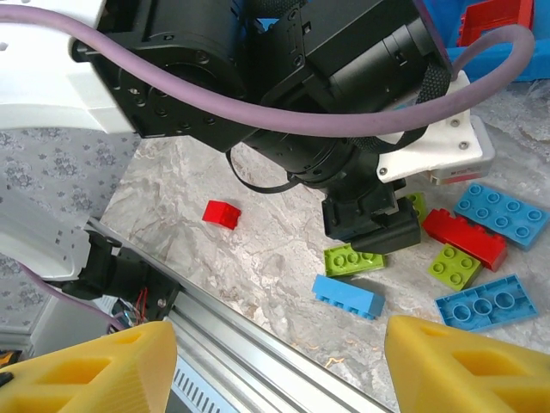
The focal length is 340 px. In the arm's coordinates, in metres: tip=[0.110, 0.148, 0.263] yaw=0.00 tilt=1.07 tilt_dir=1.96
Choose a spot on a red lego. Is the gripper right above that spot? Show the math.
Red lego: at (449, 230)
Spot straight below the gripper: (455, 368)
Gap right in the picture: about 0.027 m
Gap up in the picture: about 0.105 m
Picture right, in the arm's axes = (cos(yaw), sin(yaw)) = (cos(0.00), sin(0.00)) = (1.000, 0.000)
Picture up, in the arm's axes = (-sin(yaw), cos(yaw)) = (0.000, 1.000)
Move = gap right * picture right + gap up * picture up = 0.027 * (1.000, 0.000) + 0.105 * (0.000, 1.000) = (0.027, 0.105) m
New position = tip + move = (0.110, 0.148) + (0.027, 0.105) = (0.137, 0.253) m
Length of the move = sqrt(0.027^2 + 0.105^2) = 0.108 m
Lined up (within 0.02 m)? 0.108 >= 0.02, so no
